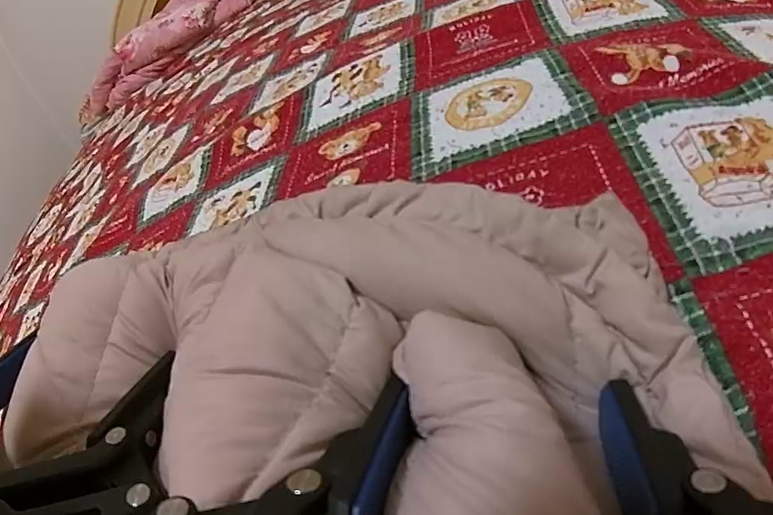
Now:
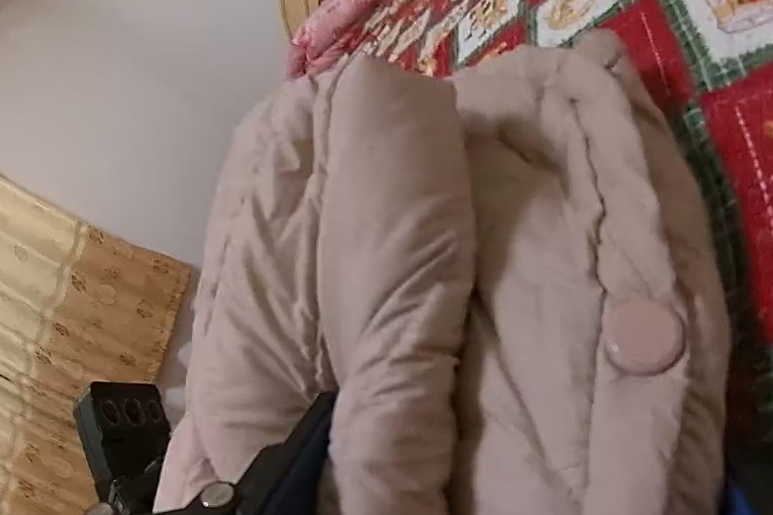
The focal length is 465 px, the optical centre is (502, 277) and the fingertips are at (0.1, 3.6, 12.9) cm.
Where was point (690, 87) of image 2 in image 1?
[674, 261]
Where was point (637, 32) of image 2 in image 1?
[584, 167]
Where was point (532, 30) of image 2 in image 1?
[422, 120]
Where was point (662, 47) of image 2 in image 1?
[625, 196]
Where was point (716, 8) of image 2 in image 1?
[692, 169]
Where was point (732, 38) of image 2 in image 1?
[719, 213]
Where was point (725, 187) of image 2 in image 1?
[735, 393]
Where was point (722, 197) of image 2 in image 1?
[732, 403]
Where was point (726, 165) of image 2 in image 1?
[737, 369]
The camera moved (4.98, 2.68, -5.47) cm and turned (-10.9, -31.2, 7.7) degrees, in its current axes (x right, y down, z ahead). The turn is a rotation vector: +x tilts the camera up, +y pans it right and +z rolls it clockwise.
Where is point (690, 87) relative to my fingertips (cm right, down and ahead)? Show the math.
In image 1: (674, 261)
Lens distortion: large, but it mostly cancels out here
With the camera's turn undone = (674, 261) rotated by (10.9, 31.2, -7.7) degrees = (1090, 76)
Parallax in x = 1090 − 690 = 400 px
Pixels from centre = 1090 − 502 = 588 px
Depth = (focal length × move right − pixels from centre × move ahead) / parallax = (465 × 4.98 − 588 × (-5.47)) / 400 = (2315.7 − (-3216.36)) / 400 = 5532.06 / 400 = 13.8 cm
Right of the camera ≈ 6.3 cm
Down from the camera ≈ -6.4 cm
From the fingertips = (right, down, depth) − fingertips = (6.3, -6.4, 13.8) − (0.1, 3.6, 12.9) = (6.2, -10.0, 0.9) cm
Is that point where the fingertips would close? no
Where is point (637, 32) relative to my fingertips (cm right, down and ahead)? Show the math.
In image 1: (584, 167)
Lens distortion: large, but it mostly cancels out here
With the camera's turn undone = (584, 167) rotated by (10.9, 31.2, -7.7) degrees = (899, -23)
Parallax in x = 899 − 637 = 262 px
Pixels from centre = 899 − 502 = 397 px
Depth = (focal length × move right − pixels from centre × move ahead) / parallax = (465 × 4.98 − 397 × (-5.47)) / 262 = (2315.7 − (-2171.59)) / 262 = 4487.29 / 262 = 17.1 cm
Right of the camera ≈ 5.7 cm
Down from the camera ≈ -10.3 cm
From the fingertips = (right, down, depth) − fingertips = (5.7, -10.3, 17.1) − (0.1, 3.6, 12.9) = (5.6, -13.9, 4.2) cm
Is that point where the fingertips would close? no
